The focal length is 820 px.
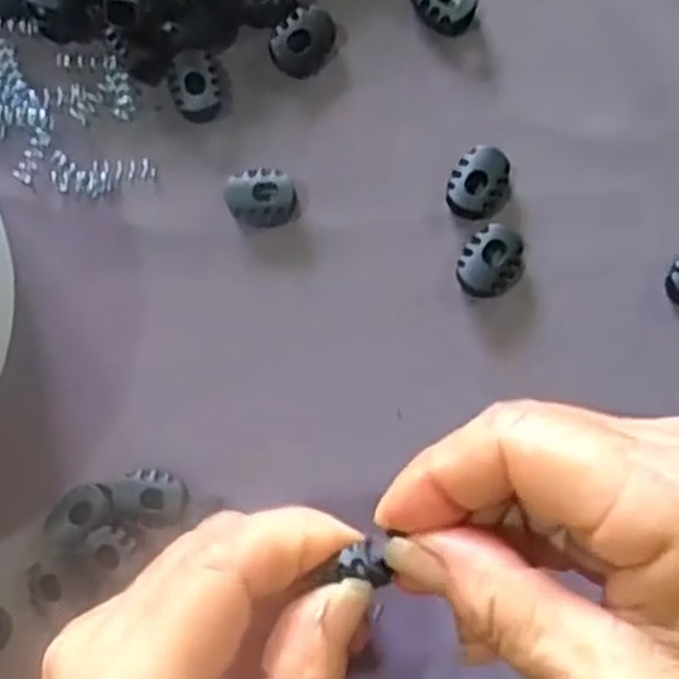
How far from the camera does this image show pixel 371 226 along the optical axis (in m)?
0.262

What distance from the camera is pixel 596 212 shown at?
25.6cm

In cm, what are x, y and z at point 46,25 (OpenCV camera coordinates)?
(-9.5, -10.1, 26.2)

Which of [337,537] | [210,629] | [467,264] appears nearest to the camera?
[210,629]

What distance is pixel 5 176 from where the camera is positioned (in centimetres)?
26.7

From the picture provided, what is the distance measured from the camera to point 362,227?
262 millimetres

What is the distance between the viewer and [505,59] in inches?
10.41

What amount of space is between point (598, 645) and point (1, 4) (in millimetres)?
256

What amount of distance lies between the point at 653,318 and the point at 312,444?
4.38 inches

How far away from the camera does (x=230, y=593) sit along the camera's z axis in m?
0.179

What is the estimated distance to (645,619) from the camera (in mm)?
163

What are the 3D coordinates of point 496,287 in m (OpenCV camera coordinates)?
(0.048, -0.016, 0.253)

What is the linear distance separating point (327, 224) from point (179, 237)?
0.158 feet

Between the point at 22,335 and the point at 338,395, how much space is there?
103mm

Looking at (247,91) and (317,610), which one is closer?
(317,610)

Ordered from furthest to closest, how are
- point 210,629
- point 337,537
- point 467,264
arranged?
1. point 467,264
2. point 337,537
3. point 210,629

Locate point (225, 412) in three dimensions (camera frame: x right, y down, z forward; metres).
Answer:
(-0.037, 0.023, 0.261)

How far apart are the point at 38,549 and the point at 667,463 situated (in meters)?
0.186

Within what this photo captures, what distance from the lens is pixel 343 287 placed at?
263 mm

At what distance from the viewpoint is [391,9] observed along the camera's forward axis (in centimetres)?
27.0

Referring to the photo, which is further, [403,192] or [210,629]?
[403,192]

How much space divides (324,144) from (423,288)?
0.057 m
